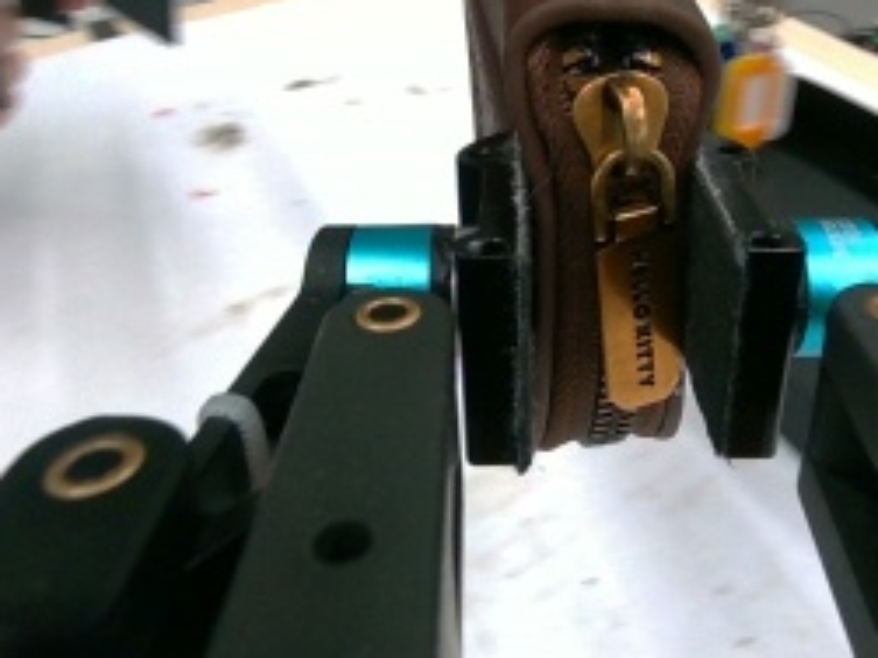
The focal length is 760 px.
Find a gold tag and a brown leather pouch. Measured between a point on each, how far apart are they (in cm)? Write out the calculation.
Gold tag: at (634, 264), depth ~ 10.1 cm
Brown leather pouch: at (592, 50), depth ~ 9.7 cm
Offset in the image plane ~ 2.8 cm
Depth offset = 10.1 - 9.7 = 0.4 cm
Straight-line distance = sqrt(offset in the image plane**2 + depth offset**2) = sqrt(2.8**2 + 0.4**2) = 2.8 cm
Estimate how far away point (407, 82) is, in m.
0.46
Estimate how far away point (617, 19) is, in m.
0.10
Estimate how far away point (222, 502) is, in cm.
6.0
